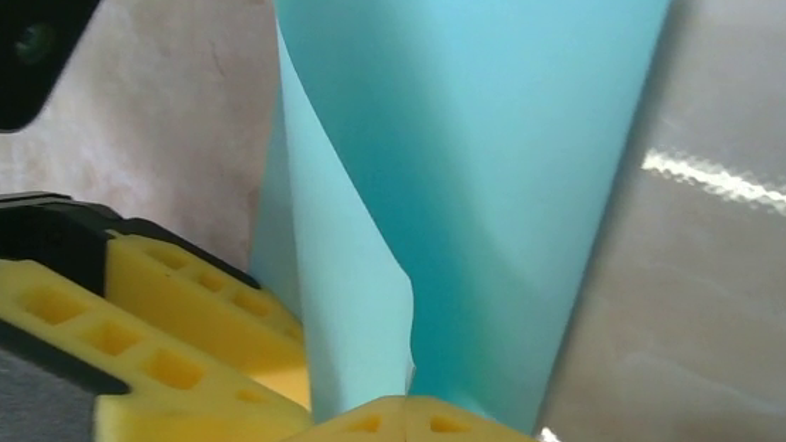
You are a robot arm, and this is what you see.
Operator: whats the distance to the light turquoise paper plane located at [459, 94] from the gripper fingers
Use cm.
Robot: 5.9 cm
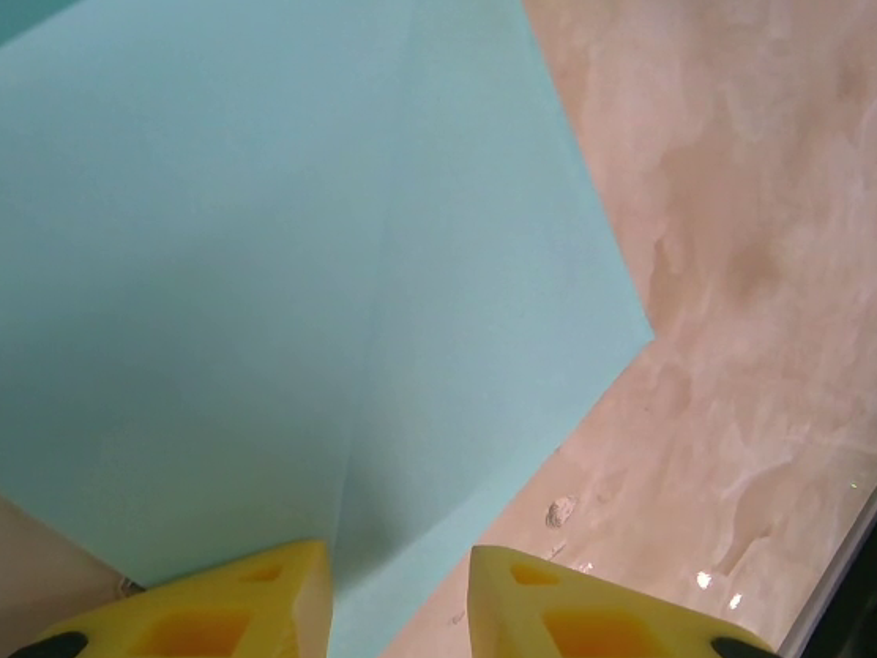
Operator: whats the distance to the paper located at [264, 273] from the gripper fingers
Use cm.
Robot: 4.9 cm
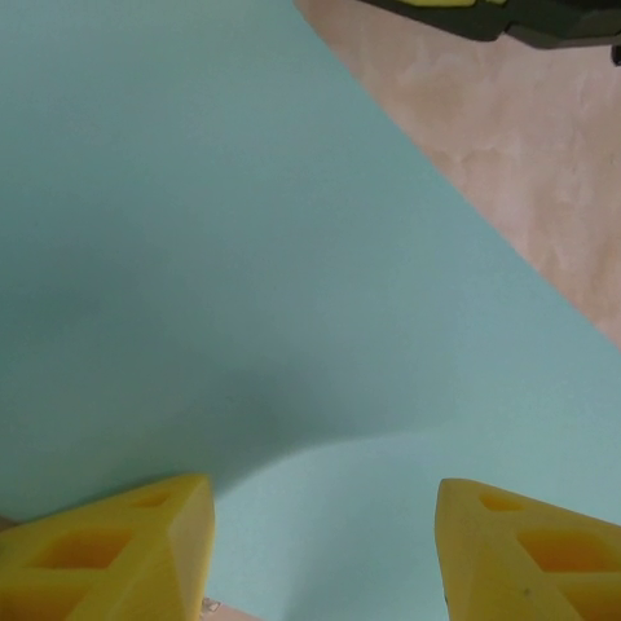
Operator: whats the distance to the paper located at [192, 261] from the gripper fingers
Use cm.
Robot: 4.9 cm
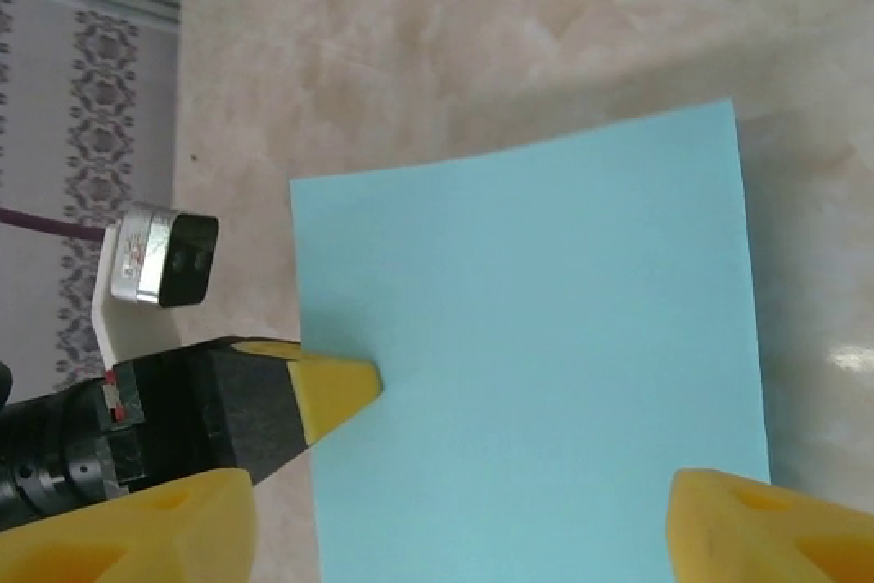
Operator: whats the distance to the paper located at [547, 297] from the gripper fingers
Use cm.
Robot: 14.1 cm
